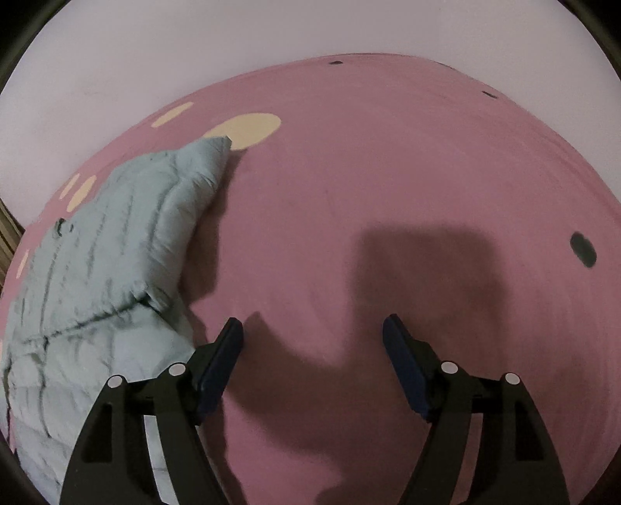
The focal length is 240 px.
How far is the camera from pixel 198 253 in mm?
161

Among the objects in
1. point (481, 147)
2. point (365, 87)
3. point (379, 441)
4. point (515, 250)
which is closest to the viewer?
point (379, 441)

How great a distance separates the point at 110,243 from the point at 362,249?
0.207 meters

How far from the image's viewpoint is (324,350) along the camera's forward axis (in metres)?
0.114

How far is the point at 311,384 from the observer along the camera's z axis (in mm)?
105

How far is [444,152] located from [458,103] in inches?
7.20

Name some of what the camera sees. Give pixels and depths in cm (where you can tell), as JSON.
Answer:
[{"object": "pale wall", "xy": [194, 51]}, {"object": "jacket", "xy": [109, 272], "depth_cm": 13.6}]

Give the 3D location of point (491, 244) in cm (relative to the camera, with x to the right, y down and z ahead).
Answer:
(12.3, -1.1, 12.9)

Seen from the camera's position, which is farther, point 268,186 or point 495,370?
point 268,186

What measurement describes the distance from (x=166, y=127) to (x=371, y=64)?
1.473ft

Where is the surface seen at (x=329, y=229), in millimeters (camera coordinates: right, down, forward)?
(11, -19, 154)

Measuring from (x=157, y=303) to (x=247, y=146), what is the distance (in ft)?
0.621

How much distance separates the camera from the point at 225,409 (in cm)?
10.1

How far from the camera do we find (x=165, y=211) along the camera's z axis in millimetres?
147

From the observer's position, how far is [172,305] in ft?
0.429

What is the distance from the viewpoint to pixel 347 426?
9.1 centimetres

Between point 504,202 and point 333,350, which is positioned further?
point 504,202

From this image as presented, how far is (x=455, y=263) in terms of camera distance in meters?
0.127
